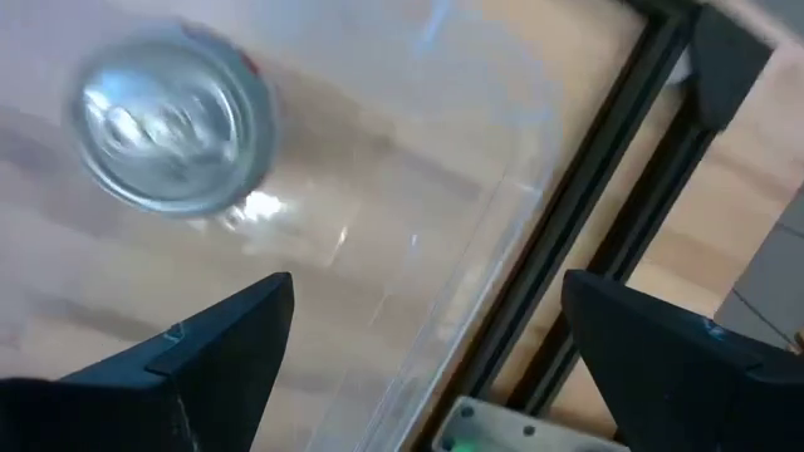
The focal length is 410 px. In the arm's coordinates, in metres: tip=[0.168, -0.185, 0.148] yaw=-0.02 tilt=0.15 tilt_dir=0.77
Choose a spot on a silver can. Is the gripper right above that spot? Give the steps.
Silver can: pixel (171, 102)
Going straight down, the gripper lands at: (390, 190)
Gap right in the picture ~ -0.078 m
Gap up in the picture ~ 0.050 m
Picture right, in the arm's axes = (cos(yaw), sin(yaw)) = (cos(-0.02), sin(-0.02)) = (1.000, -0.020)
Picture up, in the arm's axes = (-sin(yaw), cos(yaw)) = (0.020, 1.000)
Move = gap right * picture right + gap up * picture up = -0.078 * (1.000, -0.020) + 0.050 * (0.020, 1.000) = (-0.077, 0.052) m
New position = tip + move = (0.168, -0.185) + (-0.077, 0.052) = (0.091, -0.133) m
Distance to move = sqrt((-0.077)**2 + 0.052**2) = 0.093 m
Lined up (within 0.02 m)? 0.093 >= 0.02, so no
